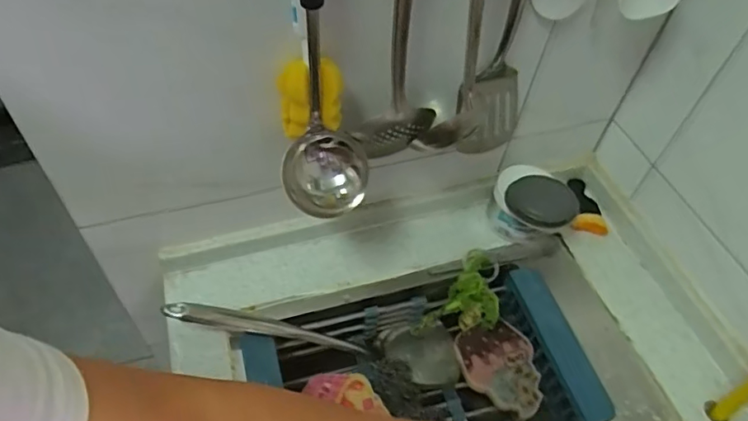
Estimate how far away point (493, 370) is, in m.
0.65
